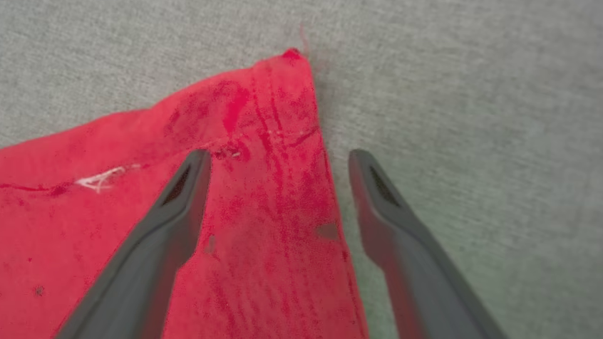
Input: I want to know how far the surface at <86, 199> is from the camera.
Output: 0.123 meters
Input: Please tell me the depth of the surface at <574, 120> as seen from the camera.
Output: 0.116 meters
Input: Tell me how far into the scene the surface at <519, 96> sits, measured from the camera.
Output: 0.117 meters
